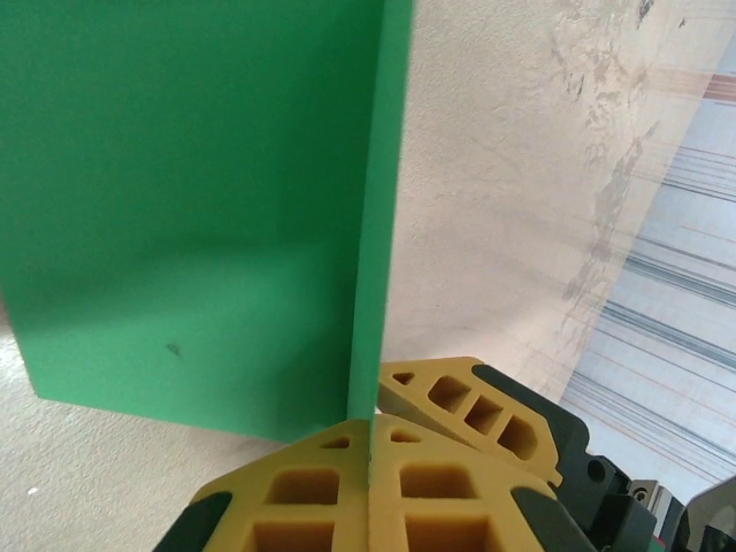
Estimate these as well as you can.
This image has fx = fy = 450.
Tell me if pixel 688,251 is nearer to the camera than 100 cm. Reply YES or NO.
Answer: YES
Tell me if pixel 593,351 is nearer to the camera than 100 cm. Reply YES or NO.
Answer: YES
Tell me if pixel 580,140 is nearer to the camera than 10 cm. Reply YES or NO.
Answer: NO
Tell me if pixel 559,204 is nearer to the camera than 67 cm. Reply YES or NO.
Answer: YES
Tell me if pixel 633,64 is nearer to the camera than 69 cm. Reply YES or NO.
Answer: YES
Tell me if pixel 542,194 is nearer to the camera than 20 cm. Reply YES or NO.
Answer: NO
